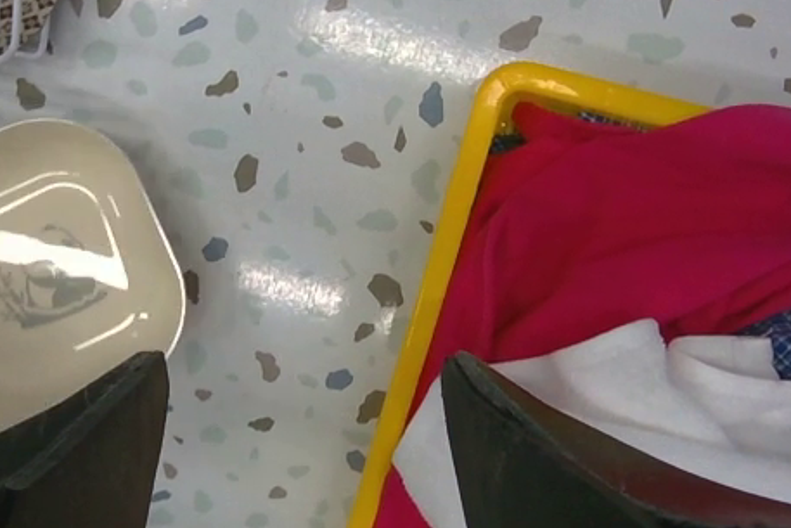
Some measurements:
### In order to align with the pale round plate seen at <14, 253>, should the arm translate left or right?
left

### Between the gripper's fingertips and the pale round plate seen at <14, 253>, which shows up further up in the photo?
the pale round plate seen at <14, 253>

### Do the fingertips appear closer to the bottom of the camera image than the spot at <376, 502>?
no

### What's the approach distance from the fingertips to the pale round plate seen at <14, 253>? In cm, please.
roughly 17.1 centimetres

